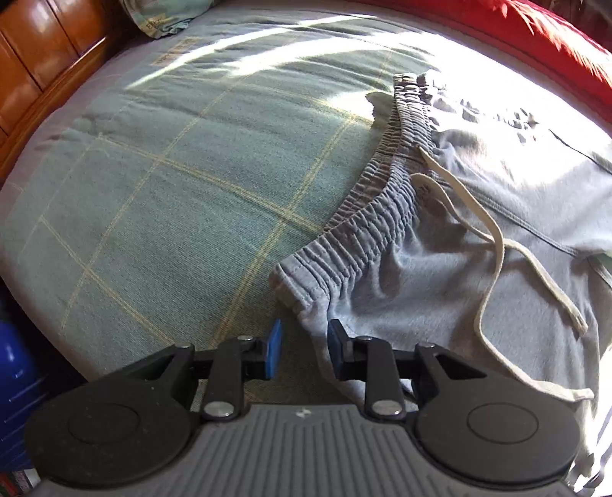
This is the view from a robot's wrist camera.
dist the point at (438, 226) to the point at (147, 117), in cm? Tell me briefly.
About 36.8 centimeters apart.
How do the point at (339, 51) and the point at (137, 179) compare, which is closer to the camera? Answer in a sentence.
That's the point at (137, 179).
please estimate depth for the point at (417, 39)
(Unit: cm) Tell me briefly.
About 38.1 centimeters.
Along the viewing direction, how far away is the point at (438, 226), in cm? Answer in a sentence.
It's roughly 21.6 centimeters from the lens.
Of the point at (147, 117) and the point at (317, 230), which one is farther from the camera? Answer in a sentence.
The farther one is the point at (147, 117).
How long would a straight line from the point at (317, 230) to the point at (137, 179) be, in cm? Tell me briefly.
approx 20.4 centimeters
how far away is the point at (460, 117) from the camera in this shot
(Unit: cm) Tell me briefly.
Somewhere near 27.9 centimeters.
